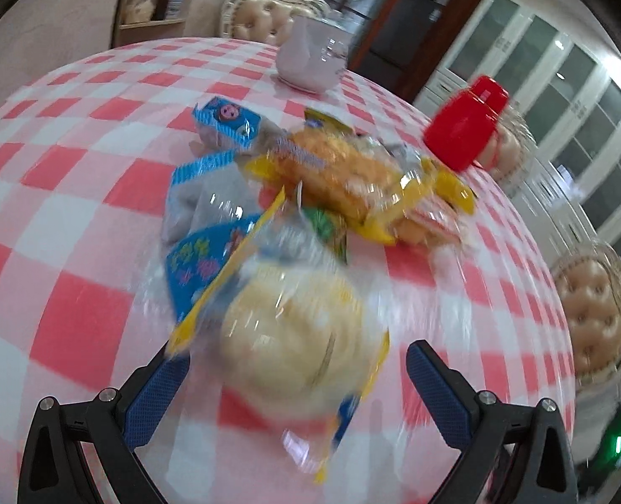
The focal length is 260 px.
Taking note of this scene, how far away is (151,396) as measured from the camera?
0.066 meters

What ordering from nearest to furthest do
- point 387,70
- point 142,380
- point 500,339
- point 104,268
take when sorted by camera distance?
point 142,380
point 104,268
point 500,339
point 387,70

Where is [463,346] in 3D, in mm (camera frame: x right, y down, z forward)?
(135, 80, 187)

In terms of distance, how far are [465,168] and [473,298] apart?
0.382m

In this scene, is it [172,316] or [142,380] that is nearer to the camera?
[142,380]

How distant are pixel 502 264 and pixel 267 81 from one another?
1.586 feet

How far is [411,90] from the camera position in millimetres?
1863

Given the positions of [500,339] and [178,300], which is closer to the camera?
[178,300]

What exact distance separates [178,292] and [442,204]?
222 mm

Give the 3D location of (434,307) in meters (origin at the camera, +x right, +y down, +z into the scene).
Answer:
(0.107, 0.046, 0.199)

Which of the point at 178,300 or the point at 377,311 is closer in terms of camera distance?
the point at 178,300

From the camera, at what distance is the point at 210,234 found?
11.1cm

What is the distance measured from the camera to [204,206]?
0.391 ft

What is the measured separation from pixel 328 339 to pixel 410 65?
101.20 inches

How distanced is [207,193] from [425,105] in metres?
2.363

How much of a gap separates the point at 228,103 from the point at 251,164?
0.057 m

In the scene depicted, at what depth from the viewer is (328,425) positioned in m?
0.114

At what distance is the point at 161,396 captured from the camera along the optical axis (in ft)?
0.239

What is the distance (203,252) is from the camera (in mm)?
107

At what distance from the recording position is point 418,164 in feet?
1.035

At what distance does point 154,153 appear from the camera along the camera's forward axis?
0.582 ft

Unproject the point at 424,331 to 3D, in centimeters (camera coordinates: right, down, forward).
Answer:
(8.9, 6.0, 17.9)

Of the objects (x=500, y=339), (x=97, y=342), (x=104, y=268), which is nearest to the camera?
(x=97, y=342)
